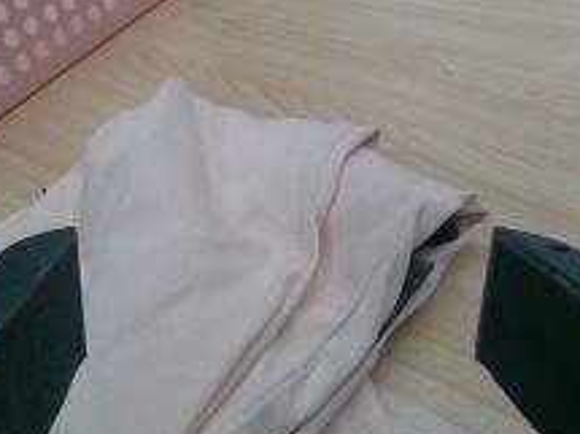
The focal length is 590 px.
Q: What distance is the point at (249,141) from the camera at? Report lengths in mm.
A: ~252mm.
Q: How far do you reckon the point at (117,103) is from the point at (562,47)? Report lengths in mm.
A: ~239mm.
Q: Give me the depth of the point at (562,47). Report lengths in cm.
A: ~31.8cm.
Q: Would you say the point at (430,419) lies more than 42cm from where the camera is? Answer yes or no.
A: No.
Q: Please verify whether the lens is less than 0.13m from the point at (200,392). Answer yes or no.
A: No.
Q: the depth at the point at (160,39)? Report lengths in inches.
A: ~14.8in.
